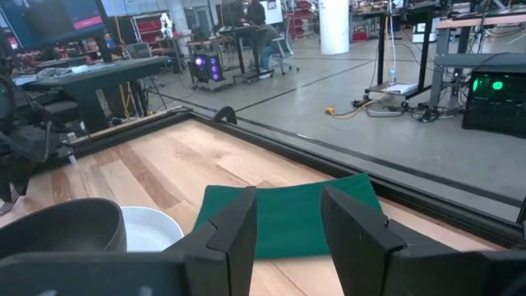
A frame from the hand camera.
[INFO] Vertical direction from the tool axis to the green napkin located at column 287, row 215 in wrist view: Down.
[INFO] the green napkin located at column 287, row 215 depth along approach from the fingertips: 7.3 in.
